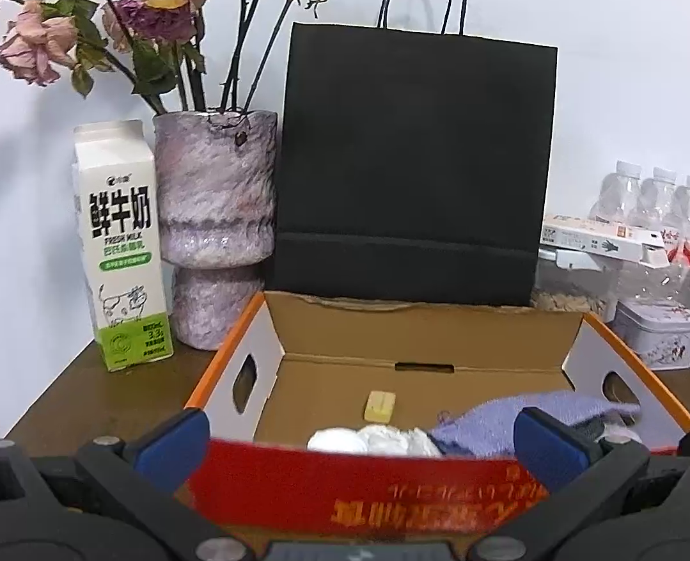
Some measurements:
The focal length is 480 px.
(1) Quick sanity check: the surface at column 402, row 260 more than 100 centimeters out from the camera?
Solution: no
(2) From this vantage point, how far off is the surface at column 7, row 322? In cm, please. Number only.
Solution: 60.0
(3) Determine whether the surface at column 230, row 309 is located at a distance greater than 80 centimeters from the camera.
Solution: no
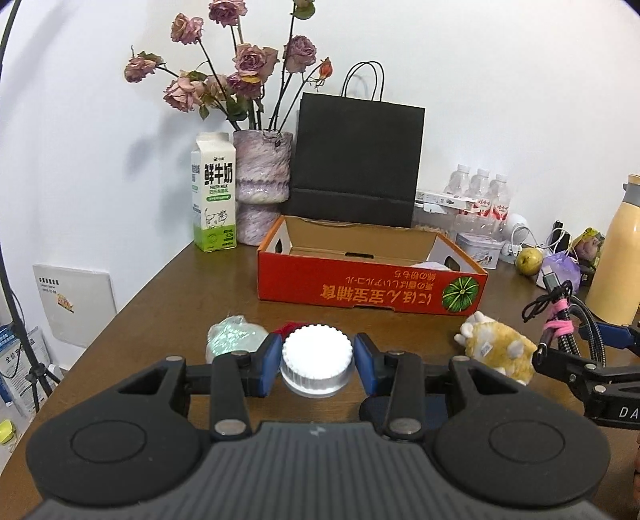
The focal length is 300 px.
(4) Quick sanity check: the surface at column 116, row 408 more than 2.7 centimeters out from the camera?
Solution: yes
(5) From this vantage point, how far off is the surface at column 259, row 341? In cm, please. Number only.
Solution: 24.5
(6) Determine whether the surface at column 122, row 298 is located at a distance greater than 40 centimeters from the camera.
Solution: yes
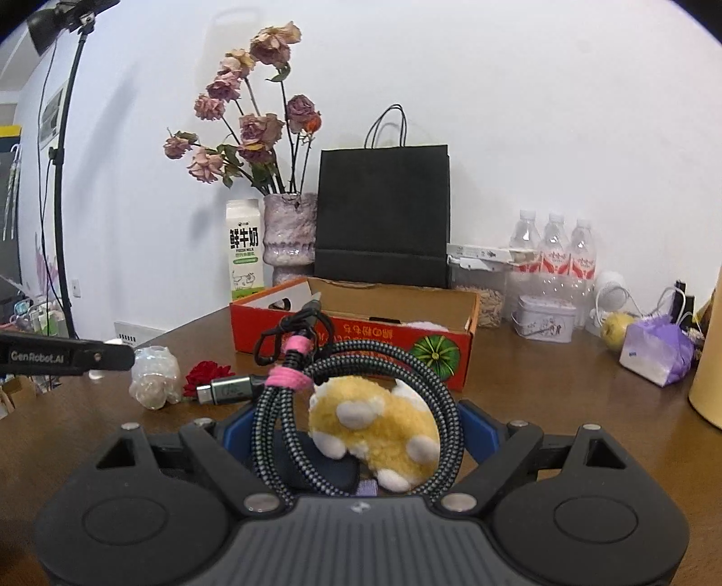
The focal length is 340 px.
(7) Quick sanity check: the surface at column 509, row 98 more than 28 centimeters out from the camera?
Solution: yes
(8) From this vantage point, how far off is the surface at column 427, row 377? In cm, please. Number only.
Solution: 13.6
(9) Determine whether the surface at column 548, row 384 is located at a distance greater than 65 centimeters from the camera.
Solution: no
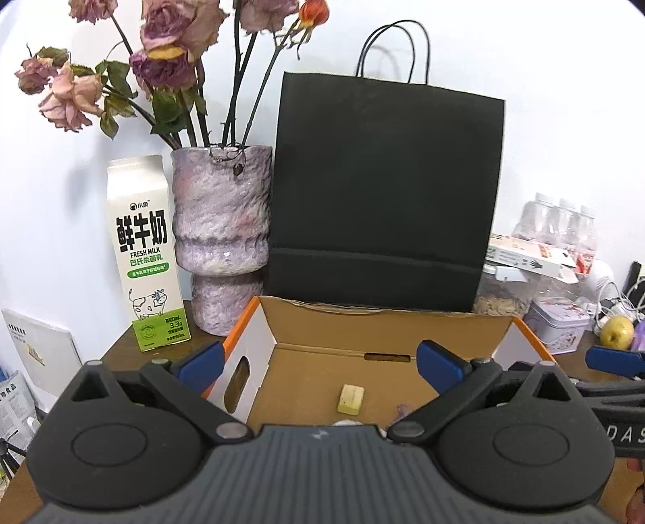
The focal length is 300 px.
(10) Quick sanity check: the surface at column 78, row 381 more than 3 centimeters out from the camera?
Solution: yes
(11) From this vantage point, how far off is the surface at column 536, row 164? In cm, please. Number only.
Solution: 38.3
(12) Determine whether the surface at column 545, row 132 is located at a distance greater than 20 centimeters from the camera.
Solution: yes
